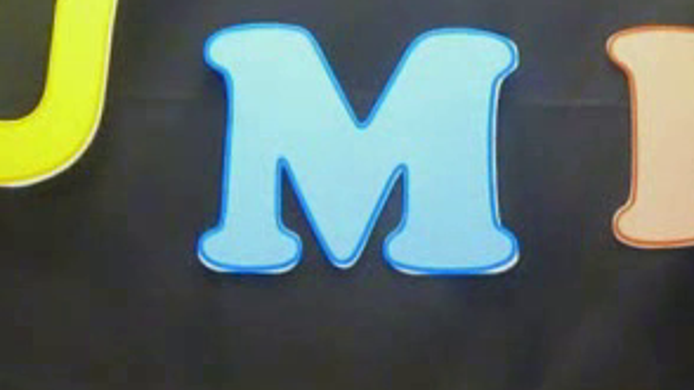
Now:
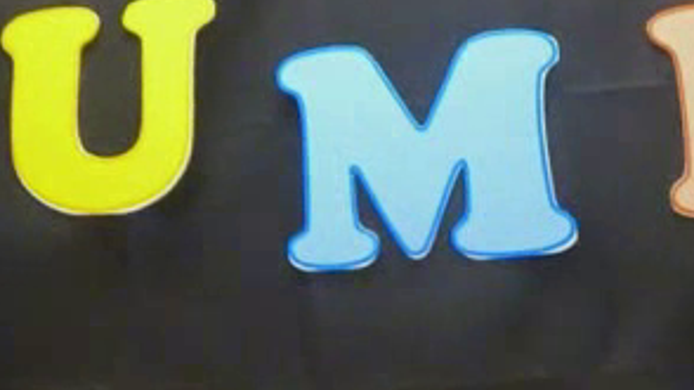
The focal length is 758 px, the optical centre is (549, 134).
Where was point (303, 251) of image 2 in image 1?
[215, 248]
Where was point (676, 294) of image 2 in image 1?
[608, 324]
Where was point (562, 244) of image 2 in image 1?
[501, 265]
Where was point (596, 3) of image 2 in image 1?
[558, 12]
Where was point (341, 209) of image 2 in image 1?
[262, 204]
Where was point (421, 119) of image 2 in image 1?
[362, 114]
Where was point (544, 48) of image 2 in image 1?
[502, 53]
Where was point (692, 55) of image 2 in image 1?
[650, 78]
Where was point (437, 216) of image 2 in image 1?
[369, 222]
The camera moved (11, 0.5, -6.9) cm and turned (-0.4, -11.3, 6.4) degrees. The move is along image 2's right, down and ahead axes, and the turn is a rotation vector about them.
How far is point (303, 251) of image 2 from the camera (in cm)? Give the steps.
Same point in image 1: (215, 248)
Lens distortion: too large to triangulate
Depth ≈ 89.3 cm
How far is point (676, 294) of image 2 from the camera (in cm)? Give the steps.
Same point in image 1: (608, 324)
Lens distortion: too large to triangulate
Depth ≈ 90.7 cm
